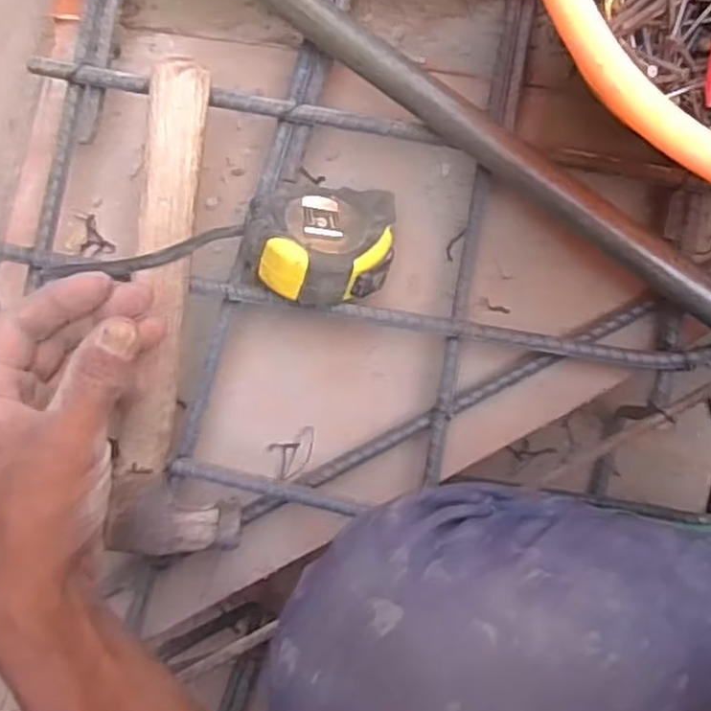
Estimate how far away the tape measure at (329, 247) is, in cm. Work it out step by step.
Opposite edges: (244, 244), (394, 244)
Actual size across the view ≈ 9.6 cm
Size in pixels = 394 - 244 = 150 px
Focal length ≈ 720 px
Distance = focal length · actual size / size in pixels = 720 · 9.6 / 150 = 46.1 cm
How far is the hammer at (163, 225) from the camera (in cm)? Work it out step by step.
Opposite edges: (207, 70), (159, 559)
Actual size across the view ≈ 29.9 cm
Size in pixels = √((207 - 159)² + (559 - 70)²) = 491 px
Distance = focal length · actual size / size in pixels = 720 · 29.9 / 491 = 43.8 cm
